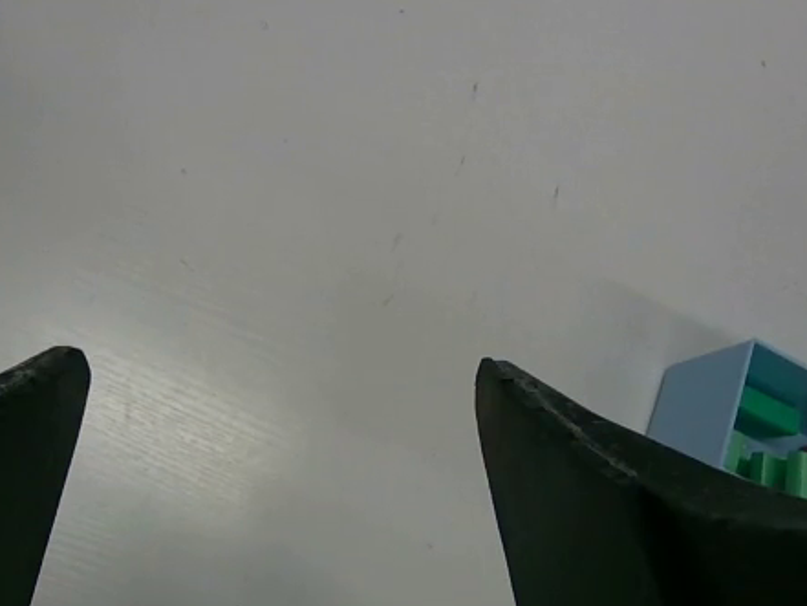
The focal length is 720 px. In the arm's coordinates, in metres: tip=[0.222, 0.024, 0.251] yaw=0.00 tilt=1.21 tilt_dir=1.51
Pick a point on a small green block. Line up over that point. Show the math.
Small green block: pixel (767, 469)
Going straight down, the gripper lands at: (218, 463)
Gap right in the image ≈ 0.284 m
Gap up in the image ≈ -0.001 m
Image right, in the arm's axes = (cos(yaw), sin(yaw)) = (cos(0.00), sin(0.00)) = (1.000, 0.000)
Image up, in the arm's axes = (-sin(yaw), cos(yaw)) = (0.000, 1.000)
Move = gap right × image right + gap up × image up = 0.284 × (1.000, 0.000) + (-0.001) × (0.000, 1.000) = (0.284, -0.001) m
Target = tip + move = (0.222, 0.024) + (0.284, -0.001) = (0.506, 0.023) m
Distance to move = √(0.284² + (-0.001)²) = 0.284 m
Already lined up (within 0.02 m)? 0.284 ≥ 0.02, so no
